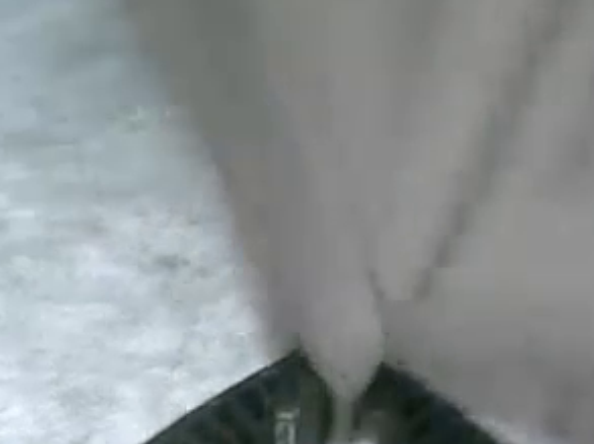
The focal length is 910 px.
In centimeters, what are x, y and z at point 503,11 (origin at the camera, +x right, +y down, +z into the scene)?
(2.5, -2.6, 11.1)

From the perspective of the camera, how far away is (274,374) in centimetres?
12.8

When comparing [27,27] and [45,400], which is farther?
[45,400]

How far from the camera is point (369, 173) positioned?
127mm

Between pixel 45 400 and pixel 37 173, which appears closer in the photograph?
pixel 37 173

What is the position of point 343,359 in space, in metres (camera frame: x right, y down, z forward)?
(0.007, 0.021, 0.140)

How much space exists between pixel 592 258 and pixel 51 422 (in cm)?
9.9

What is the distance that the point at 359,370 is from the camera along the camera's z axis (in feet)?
0.455

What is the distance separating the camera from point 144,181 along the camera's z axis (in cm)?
13.6

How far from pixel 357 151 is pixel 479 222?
2.0 cm

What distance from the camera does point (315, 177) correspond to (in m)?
0.128

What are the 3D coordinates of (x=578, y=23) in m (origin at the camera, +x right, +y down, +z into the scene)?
(0.035, -0.025, 0.111)

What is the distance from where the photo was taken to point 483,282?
0.133 metres

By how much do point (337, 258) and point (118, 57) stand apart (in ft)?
0.134

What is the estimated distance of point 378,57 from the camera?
4.67 inches

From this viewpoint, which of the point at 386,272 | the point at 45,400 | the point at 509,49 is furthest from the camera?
the point at 45,400

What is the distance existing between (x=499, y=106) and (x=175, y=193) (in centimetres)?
4.9

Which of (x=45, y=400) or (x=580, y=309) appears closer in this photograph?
(x=580, y=309)

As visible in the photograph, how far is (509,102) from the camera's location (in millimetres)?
118

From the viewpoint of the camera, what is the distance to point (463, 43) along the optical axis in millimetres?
115

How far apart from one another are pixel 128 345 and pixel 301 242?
4.0 cm

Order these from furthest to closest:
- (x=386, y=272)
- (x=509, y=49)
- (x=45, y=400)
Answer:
(x=45, y=400) > (x=386, y=272) > (x=509, y=49)

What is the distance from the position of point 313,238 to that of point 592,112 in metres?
0.043
